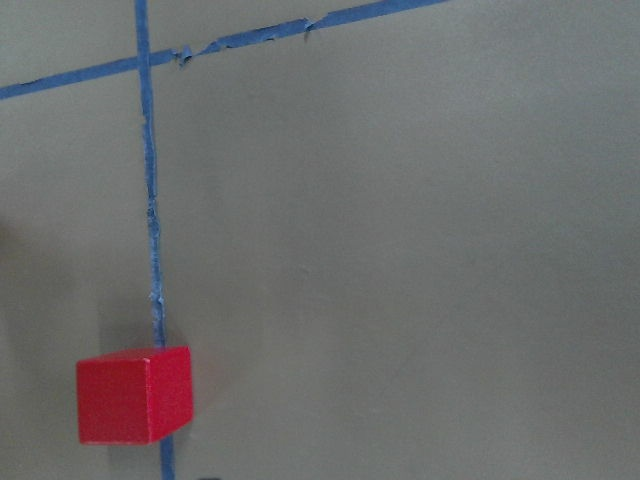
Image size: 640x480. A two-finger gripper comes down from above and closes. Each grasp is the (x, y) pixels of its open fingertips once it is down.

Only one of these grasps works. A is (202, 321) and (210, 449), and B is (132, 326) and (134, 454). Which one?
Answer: B

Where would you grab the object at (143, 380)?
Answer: [[133, 322], [143, 458]]

